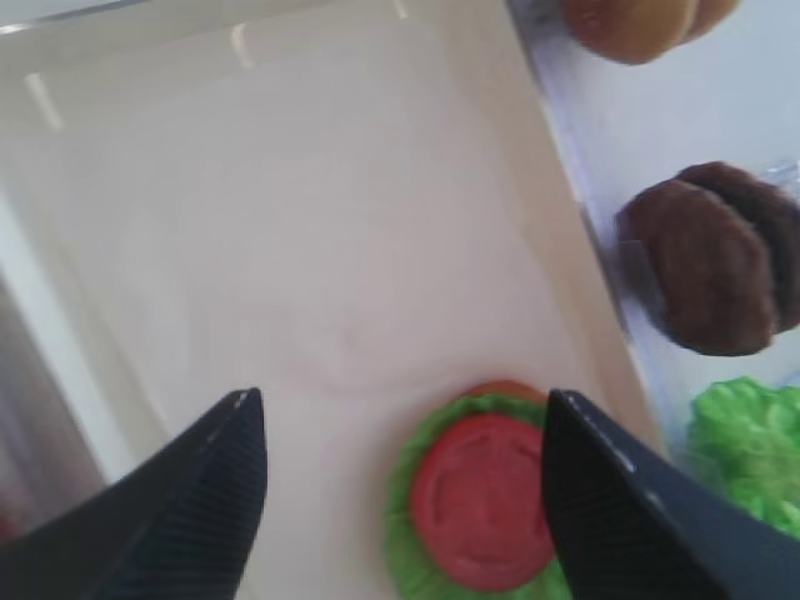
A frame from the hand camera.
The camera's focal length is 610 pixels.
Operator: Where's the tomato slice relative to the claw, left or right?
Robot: Right.
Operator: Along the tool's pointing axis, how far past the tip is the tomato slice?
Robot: 118 millimeters.
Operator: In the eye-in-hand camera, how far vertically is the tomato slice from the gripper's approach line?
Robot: 123 millimeters down.
